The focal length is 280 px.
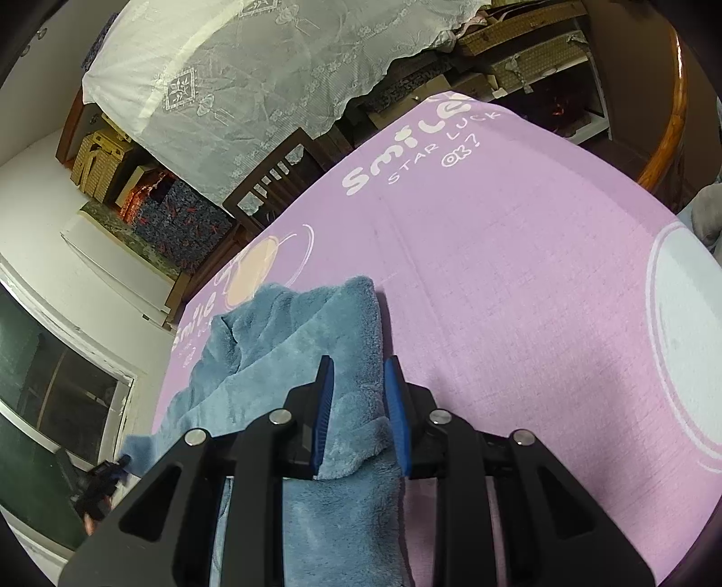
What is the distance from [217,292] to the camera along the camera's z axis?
1.890ft

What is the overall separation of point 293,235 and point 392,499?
417 millimetres

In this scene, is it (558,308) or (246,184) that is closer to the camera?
(558,308)

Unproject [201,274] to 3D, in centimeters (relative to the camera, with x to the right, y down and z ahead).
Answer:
(-85.1, -11.9, 134.0)

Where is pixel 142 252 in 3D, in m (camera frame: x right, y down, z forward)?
(-1.255, -0.255, 1.253)

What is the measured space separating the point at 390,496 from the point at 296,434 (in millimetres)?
96

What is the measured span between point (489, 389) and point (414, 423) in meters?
0.09

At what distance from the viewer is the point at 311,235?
0.41 meters

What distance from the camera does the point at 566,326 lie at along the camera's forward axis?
0.416ft

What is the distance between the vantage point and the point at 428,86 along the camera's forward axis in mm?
807

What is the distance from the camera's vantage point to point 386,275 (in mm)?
257

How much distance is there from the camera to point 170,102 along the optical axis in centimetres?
66.5

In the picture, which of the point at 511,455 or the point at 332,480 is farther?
the point at 332,480

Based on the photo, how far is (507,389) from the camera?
0.442ft

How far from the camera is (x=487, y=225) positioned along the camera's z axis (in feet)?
0.68

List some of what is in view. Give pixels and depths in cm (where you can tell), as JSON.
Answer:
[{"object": "garment", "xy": [289, 361], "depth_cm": 23.4}, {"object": "white lace cover", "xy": [253, 81]}, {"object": "pink cloth", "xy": [519, 271], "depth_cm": 16.7}, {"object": "dark wooden chair", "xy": [271, 181], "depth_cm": 81.3}]

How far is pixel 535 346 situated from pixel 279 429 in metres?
0.14

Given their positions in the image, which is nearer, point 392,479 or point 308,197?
point 392,479
